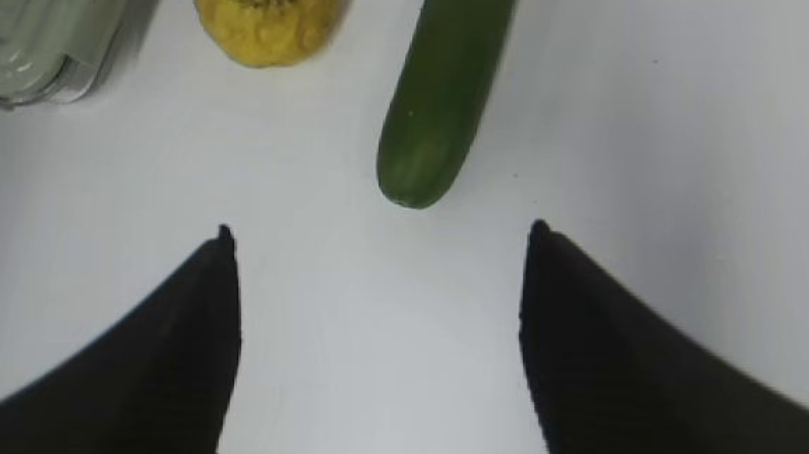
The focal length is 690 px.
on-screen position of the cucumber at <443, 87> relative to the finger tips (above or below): above
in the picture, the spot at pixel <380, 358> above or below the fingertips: below
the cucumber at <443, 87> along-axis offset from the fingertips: 0.20m
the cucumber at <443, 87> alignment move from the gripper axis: 0.03m to the right, 0.04m down
